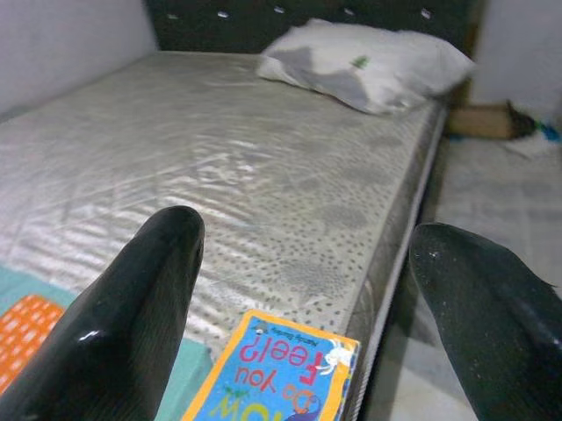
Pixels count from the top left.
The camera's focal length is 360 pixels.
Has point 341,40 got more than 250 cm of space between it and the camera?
No

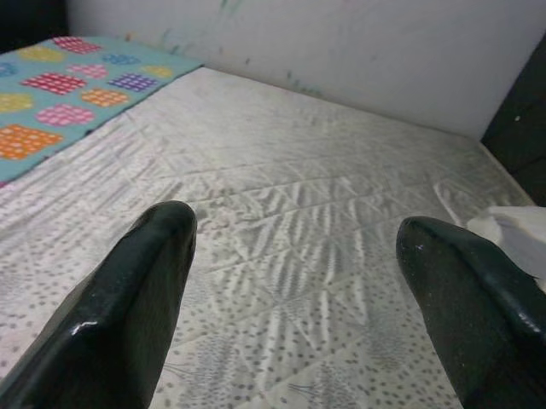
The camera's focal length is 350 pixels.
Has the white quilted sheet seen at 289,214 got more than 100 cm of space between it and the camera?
No

